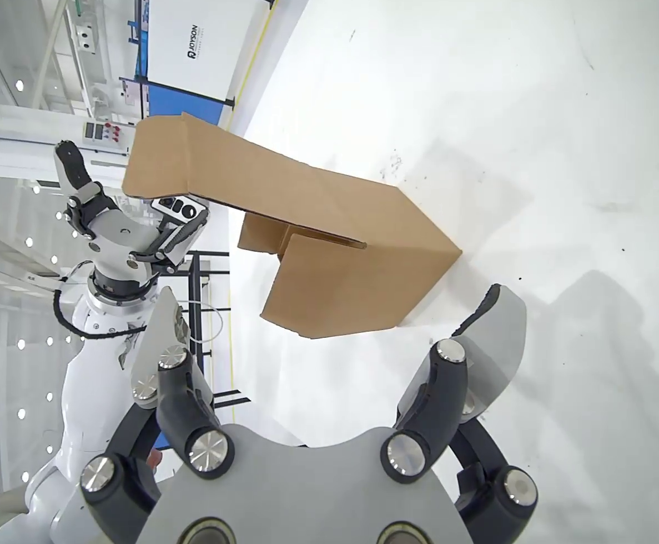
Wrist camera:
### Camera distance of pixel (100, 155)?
Around 297.4 centimetres.

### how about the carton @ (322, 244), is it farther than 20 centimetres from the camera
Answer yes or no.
No.

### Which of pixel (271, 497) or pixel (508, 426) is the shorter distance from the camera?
Pixel (271, 497).

